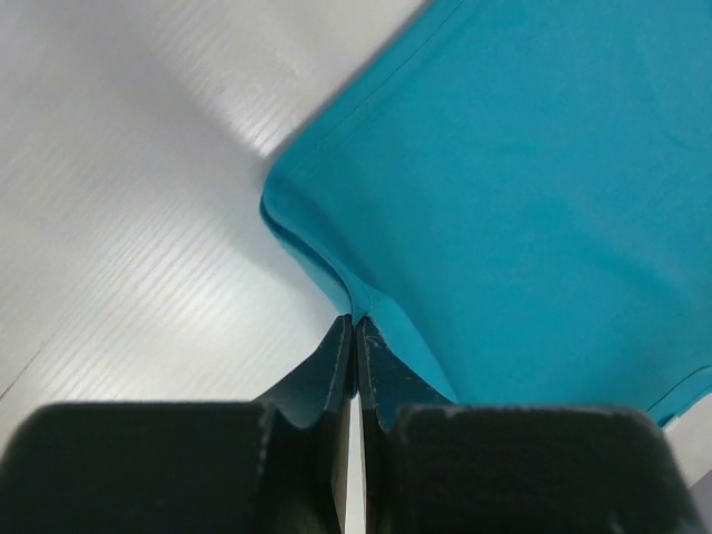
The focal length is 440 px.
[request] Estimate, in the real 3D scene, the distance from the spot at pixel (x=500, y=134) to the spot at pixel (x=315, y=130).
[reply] 4.0 in
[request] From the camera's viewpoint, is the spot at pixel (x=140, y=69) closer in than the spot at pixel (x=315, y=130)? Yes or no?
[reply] yes
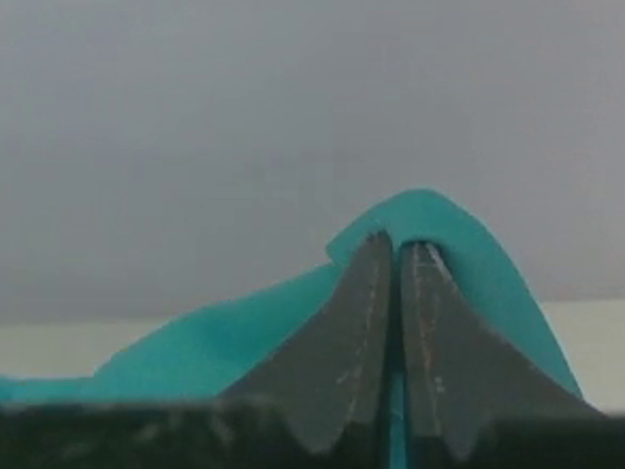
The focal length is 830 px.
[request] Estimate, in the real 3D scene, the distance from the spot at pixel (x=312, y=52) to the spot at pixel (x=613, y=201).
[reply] 10.2 in
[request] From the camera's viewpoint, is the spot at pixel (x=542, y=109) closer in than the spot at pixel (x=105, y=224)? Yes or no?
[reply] yes
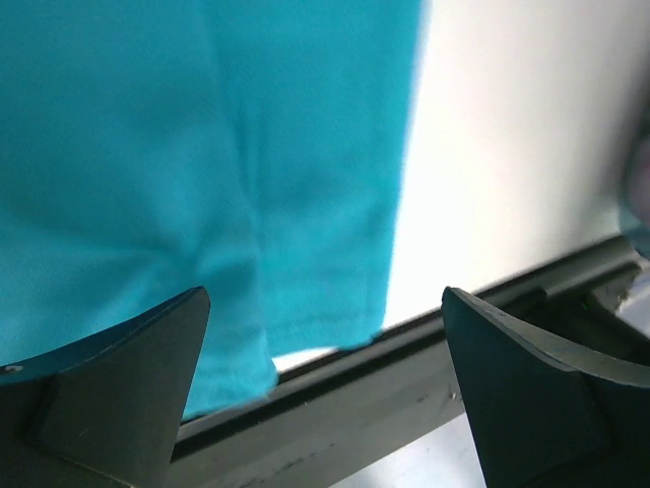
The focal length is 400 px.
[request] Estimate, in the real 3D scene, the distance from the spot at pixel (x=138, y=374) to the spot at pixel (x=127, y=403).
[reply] 0.3 in
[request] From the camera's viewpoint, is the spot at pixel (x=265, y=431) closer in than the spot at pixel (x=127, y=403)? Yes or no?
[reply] no
